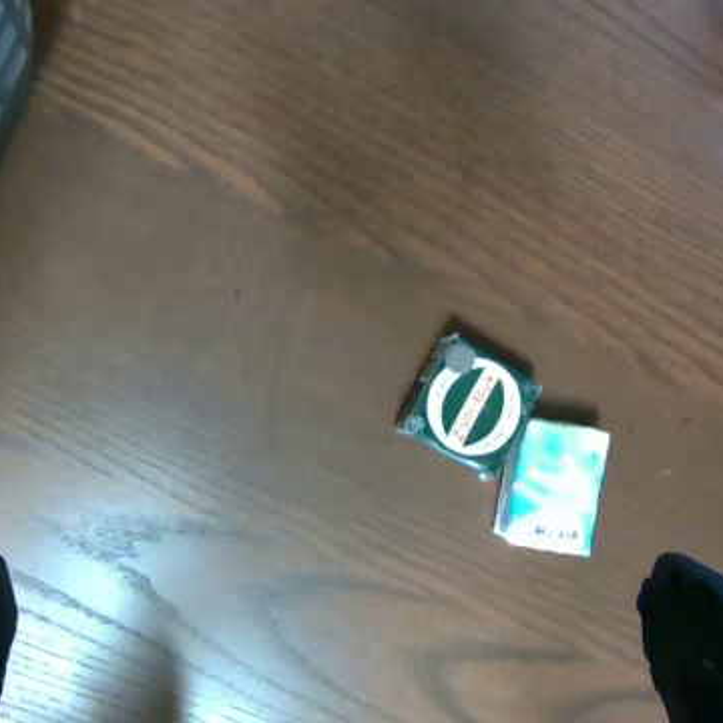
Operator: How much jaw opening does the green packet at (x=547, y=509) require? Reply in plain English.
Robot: Maybe 5.5 centimeters.
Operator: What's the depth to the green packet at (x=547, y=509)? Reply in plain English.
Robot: It's roughly 37.7 centimeters from the lens.
